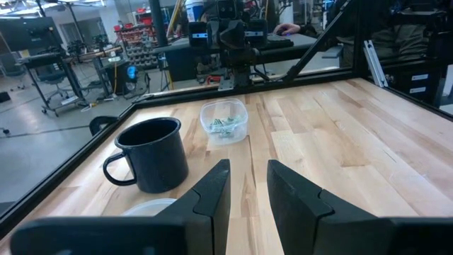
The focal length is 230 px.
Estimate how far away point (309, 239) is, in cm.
6.3
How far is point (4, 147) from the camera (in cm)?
226.3
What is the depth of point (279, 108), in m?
0.444
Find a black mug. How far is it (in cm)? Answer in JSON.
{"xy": [150, 153], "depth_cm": 27.3}
